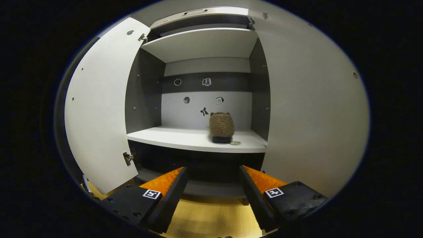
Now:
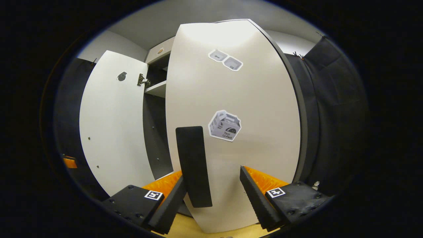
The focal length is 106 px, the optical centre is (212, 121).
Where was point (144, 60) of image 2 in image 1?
[150, 25]
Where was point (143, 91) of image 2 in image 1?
[140, 45]
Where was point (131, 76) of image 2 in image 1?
[136, 33]
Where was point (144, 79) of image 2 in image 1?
[145, 37]
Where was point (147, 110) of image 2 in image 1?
[138, 62]
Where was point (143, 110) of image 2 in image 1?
[135, 61]
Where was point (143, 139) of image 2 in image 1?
[127, 85]
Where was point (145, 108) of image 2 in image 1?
[137, 59]
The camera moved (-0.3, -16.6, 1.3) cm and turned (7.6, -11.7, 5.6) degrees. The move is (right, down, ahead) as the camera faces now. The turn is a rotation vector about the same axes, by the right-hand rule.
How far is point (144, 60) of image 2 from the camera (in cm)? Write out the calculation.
Same point in image 1: (150, 25)
Lens distortion: too large to triangulate
Estimated depth ~ 36.0 cm
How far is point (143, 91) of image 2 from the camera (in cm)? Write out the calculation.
Same point in image 1: (140, 45)
Lens distortion: too large to triangulate
Estimated depth ~ 35.8 cm
